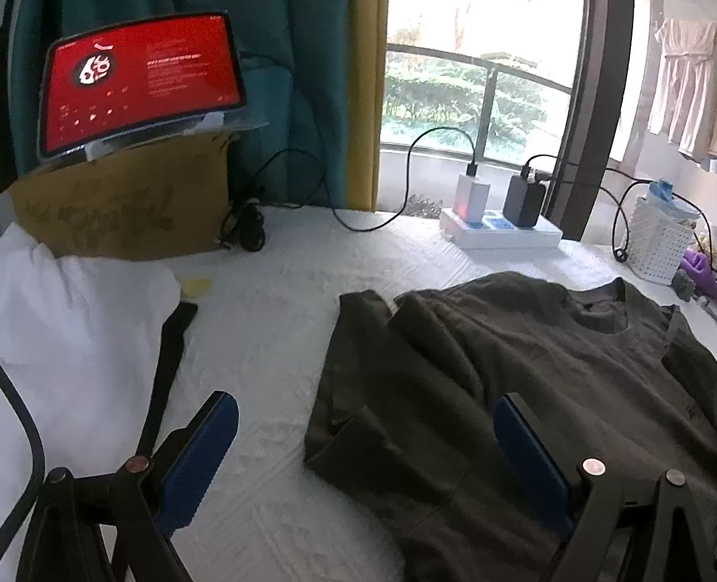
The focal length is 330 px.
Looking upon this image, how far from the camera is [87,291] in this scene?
0.206m

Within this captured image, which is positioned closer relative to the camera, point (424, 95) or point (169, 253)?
point (169, 253)

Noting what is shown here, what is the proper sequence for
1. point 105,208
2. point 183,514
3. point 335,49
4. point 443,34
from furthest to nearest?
point 443,34 > point 335,49 > point 105,208 > point 183,514

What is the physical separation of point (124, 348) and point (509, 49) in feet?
7.253

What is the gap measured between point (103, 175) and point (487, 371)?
1.279 feet

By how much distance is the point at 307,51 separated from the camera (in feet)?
1.043

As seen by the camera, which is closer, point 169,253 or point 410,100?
point 169,253

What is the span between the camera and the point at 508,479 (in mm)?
158

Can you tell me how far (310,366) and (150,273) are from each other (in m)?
0.158

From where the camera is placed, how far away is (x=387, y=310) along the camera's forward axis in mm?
254

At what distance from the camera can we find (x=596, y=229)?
53.6cm

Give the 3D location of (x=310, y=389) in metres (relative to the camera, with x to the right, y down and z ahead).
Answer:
(-0.033, 0.068, 0.219)

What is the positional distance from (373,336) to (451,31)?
6.422 ft

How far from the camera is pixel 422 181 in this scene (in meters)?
1.844

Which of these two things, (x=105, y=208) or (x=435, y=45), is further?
(x=435, y=45)

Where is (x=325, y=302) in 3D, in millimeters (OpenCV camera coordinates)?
(-29, 10, 295)

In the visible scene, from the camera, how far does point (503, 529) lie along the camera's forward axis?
0.133 metres

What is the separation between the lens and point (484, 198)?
1.299ft

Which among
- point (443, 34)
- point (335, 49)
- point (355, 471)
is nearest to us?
point (355, 471)

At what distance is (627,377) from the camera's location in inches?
8.85

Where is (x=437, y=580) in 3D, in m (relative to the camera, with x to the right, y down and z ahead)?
(0.037, 0.139, 0.108)

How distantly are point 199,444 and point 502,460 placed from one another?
16.8cm

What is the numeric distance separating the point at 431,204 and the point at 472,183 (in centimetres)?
147.5
